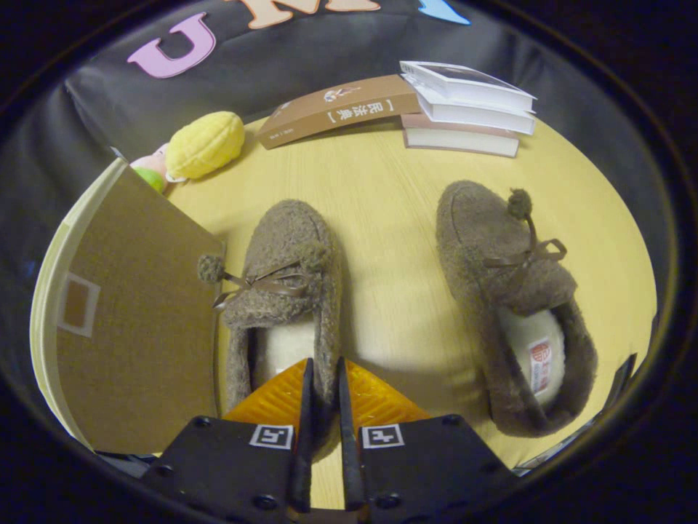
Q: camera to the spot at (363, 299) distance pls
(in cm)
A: About 19.9 centimeters from the camera.
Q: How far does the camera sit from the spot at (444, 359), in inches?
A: Approximately 6.2 inches.
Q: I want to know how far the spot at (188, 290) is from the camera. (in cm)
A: 18.6 centimeters from the camera.
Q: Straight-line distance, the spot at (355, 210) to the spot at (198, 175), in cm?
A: Roughly 33.1 centimeters in a straight line.
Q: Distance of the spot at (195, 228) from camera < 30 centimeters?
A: Yes.
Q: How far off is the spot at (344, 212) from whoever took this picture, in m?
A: The depth is 0.256 meters.
